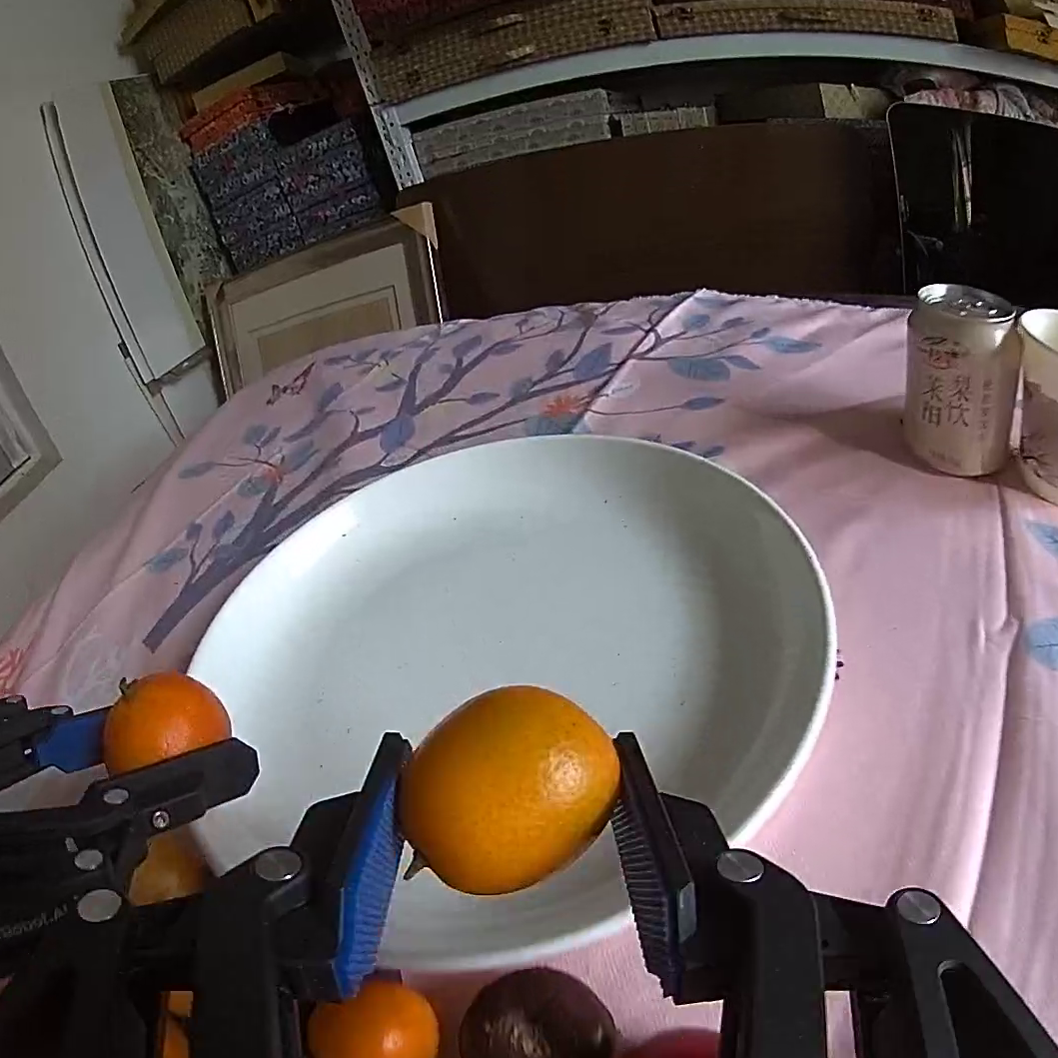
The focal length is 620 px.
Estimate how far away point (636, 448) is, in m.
0.288
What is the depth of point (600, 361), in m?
0.430
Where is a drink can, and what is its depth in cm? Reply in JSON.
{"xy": [959, 403], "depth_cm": 23.2}
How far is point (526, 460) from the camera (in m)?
0.313
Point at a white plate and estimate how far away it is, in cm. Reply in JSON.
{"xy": [632, 578], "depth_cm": 26.1}
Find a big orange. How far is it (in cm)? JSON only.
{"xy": [510, 786], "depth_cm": 9.8}
